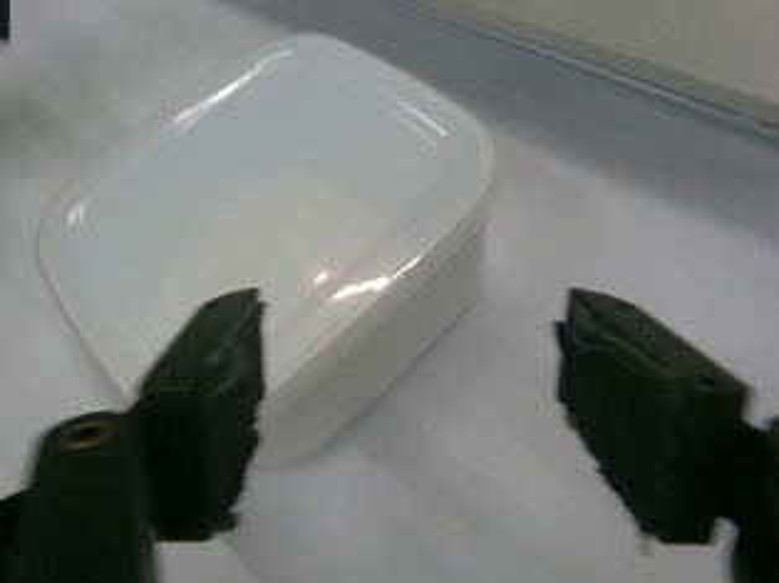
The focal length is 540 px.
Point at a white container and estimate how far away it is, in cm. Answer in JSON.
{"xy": [298, 187], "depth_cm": 15.6}
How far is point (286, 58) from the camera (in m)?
0.185
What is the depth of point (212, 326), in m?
0.085
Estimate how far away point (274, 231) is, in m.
0.150
